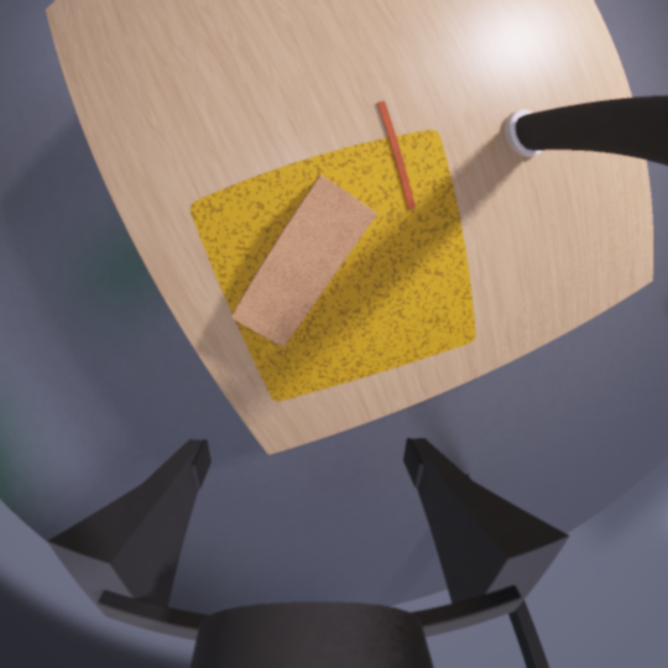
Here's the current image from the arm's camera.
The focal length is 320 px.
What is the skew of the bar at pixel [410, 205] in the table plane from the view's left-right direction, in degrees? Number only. 74
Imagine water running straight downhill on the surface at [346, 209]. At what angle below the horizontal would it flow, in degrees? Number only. 0
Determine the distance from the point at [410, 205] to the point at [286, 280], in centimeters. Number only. 24
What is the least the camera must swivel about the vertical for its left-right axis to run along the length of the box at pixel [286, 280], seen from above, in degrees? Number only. 55
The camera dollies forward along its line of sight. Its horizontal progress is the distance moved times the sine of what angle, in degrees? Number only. 26
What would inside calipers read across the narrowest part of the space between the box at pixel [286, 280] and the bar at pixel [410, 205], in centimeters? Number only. 7
